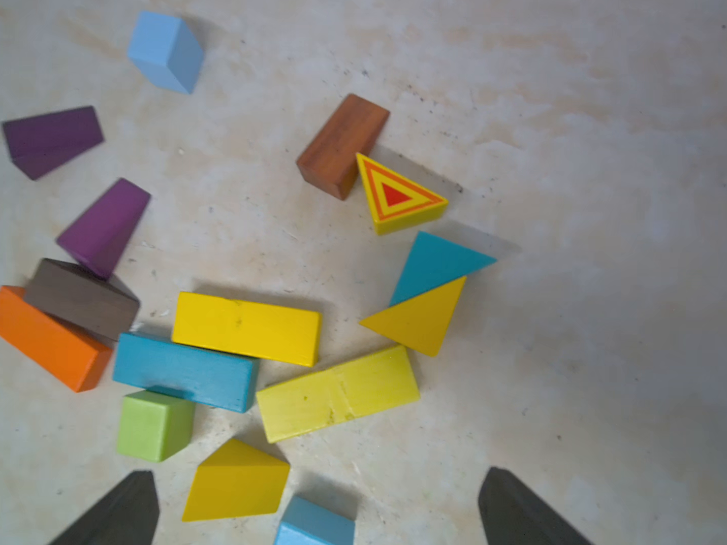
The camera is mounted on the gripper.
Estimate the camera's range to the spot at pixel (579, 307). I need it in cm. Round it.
20 centimetres.
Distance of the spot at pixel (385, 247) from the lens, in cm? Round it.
21 centimetres.
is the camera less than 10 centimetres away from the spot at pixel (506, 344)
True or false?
False.
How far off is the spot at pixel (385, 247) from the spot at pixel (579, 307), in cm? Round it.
11 centimetres.
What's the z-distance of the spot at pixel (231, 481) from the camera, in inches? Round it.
7 inches.
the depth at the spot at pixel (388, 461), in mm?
194 millimetres.
